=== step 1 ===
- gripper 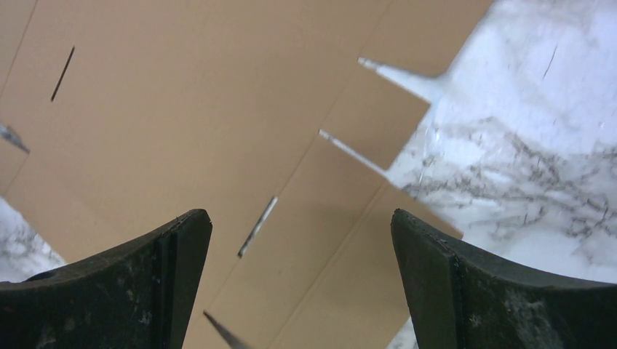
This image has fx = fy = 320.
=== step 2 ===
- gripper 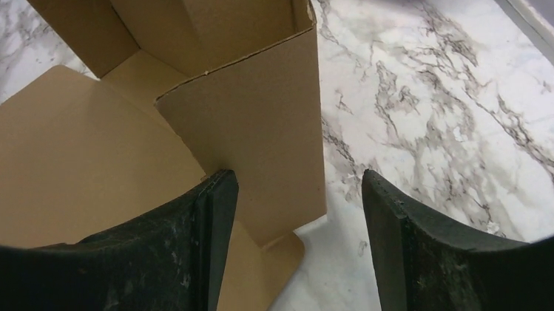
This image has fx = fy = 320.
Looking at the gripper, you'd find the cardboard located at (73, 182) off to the left in this shot.
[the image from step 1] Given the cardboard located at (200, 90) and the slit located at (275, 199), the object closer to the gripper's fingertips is the slit.
